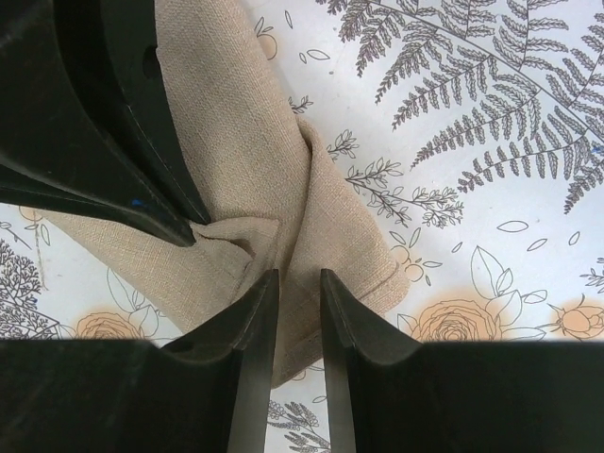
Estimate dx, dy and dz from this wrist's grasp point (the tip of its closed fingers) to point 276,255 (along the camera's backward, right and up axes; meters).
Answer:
(-0.011, -0.010, 0.009)

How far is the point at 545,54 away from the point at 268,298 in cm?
14.0

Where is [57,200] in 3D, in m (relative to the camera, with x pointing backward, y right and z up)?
(-0.128, -0.086, 0.010)

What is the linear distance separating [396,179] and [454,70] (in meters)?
0.048

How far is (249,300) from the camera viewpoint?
10.6 cm

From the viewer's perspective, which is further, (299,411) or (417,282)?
(299,411)

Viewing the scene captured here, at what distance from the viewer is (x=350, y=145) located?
15.6 centimetres

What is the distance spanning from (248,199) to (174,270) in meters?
0.046

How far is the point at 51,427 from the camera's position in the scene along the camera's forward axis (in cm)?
3.0

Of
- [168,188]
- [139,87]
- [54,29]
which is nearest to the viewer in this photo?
[54,29]

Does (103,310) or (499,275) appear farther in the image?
(103,310)

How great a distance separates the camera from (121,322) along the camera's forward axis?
187 millimetres

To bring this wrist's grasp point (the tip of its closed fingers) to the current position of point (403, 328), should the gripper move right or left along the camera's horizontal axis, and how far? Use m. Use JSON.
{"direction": "right", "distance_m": 0.049}

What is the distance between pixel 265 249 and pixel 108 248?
71 millimetres

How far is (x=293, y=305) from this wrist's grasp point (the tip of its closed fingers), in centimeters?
1.6

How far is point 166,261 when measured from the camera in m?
0.162

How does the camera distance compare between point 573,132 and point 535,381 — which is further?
point 573,132

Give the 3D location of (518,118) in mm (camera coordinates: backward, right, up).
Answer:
(-148, 87, 45)

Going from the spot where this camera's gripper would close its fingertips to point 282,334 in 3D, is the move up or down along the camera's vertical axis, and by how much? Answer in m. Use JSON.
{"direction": "down", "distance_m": 0.026}

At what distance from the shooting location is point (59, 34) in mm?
67

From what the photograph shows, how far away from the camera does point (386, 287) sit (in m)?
0.154

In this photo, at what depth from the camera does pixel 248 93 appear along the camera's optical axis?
147 mm

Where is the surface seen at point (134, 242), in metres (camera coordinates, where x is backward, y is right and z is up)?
(-0.162, -0.074, -0.005)

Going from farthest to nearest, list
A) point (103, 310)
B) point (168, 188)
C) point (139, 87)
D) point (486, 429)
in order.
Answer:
point (103, 310) → point (168, 188) → point (139, 87) → point (486, 429)

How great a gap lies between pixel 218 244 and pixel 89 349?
122mm

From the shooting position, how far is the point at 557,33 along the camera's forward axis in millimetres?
140

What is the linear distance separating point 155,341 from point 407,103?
164 mm
